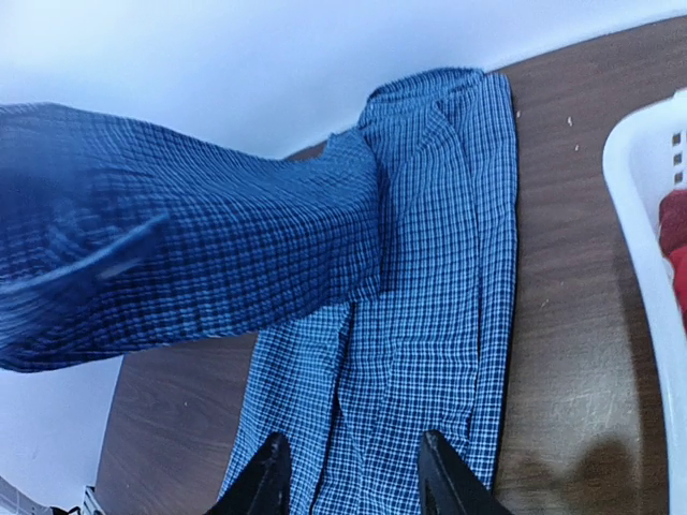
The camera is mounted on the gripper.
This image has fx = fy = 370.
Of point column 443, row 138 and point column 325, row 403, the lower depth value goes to point column 325, row 403.
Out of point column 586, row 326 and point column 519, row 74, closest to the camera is point column 586, row 326.
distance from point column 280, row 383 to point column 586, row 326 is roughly 0.281 m
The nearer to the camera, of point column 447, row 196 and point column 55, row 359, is point column 55, row 359.
